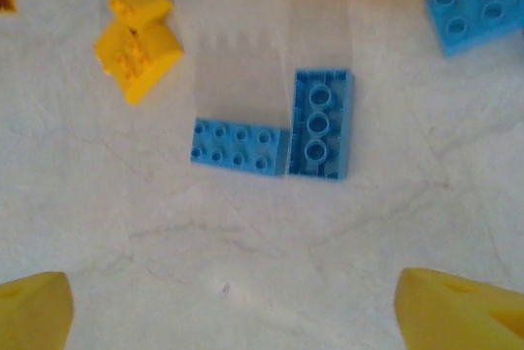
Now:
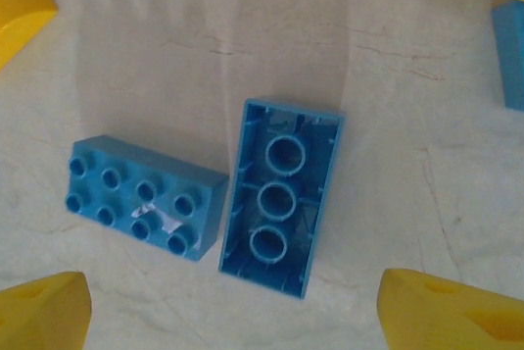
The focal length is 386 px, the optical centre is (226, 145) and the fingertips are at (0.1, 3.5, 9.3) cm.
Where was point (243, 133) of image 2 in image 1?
[295, 88]
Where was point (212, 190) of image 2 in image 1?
[280, 131]
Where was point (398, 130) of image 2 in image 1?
[386, 82]
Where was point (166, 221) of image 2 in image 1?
[253, 152]
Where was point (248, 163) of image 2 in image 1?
[299, 109]
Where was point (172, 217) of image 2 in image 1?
[257, 149]
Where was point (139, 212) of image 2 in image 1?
[236, 150]
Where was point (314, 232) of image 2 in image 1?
[340, 135]
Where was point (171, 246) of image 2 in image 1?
[257, 165]
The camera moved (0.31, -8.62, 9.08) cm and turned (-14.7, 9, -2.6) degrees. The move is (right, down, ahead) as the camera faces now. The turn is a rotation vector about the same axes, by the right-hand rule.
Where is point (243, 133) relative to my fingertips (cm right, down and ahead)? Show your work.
In image 1: (295, 88)
Lens distortion: small
With the camera's turn undone = (295, 88) rotated by (14.7, -9, 2.6) degrees = (241, -16)
Disparity in y = -16 - 133 = -149 px
Pixels from centre = -16 - 145 = -161 px
Depth = (focal length * move down - pixels from centre * move ahead) / disparity = (386 * (-8.62) - (-161) * 9.08) / (-149) = (-3327.32 - (-1461.88)) / (-149) = -1865.44 / (-149) = 12.5 cm
Right of the camera = (x - centre x) * depth / focal length = (243 - 226) * 12.5 / 386 = 0.6 cm
Down from the camera = (y - centre y) * depth / focal length = (133 - 145) * 12.5 / 386 = -0.4 cm
Offset = (right, down, depth) - fingertips = (0.6, -0.4, 12.5) - (0.1, 3.5, 9.3) = (0.5, -3.9, 3.2) cm
Between the fingers? no
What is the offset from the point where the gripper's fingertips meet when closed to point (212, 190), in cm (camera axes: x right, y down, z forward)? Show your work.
In image 1: (280, 131)
Lens distortion: small
With the camera's turn undone = (280, 131) rotated by (14.7, -9, 2.6) degrees = (223, 30)
Disparity in y = 30 - 190 = -160 px
Pixels from centre = 30 - 145 = -115 px
Depth = (focal length * move down - pixels from centre * move ahead) / disparity = (386 * (-8.62) - (-115) * 9.08) / (-160) = (-3327.32 - (-1044.2)) / (-160) = -2283.12 / (-160) = 14.3 cm
Right of the camera = (x - centre x) * depth / focal length = (212 - 226) * 14.3 / 386 = -0.5 cm
Down from the camera = (y - centre y) * depth / focal length = (190 - 145) * 14.3 / 386 = 1.7 cm
Offset = (right, down, depth) - fingertips = (-0.5, 1.7, 14.3) - (0.1, 3.5, 9.3) = (-0.6, -1.8, 5.0) cm
Between the fingers? no
